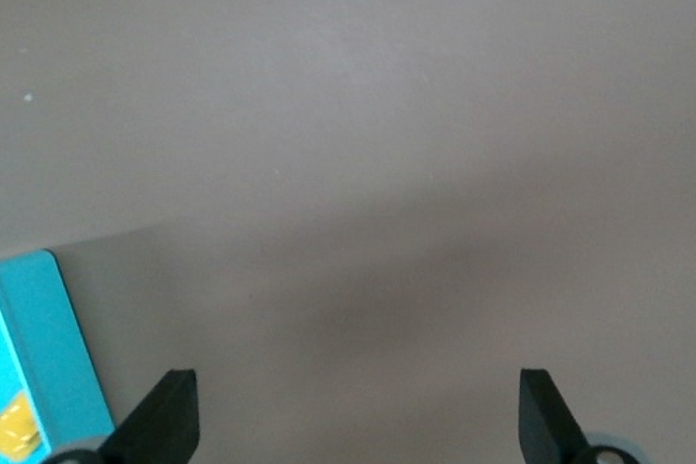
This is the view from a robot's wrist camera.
Question: 5 inches forward along the gripper axis — would that still leave it short of the teal bin located at (10, 332)?
Answer: yes

Question: Give the horizontal offset in the image from the fingertips to the teal bin located at (10, 332). Answer in inches.
Answer: left by 11.6 inches

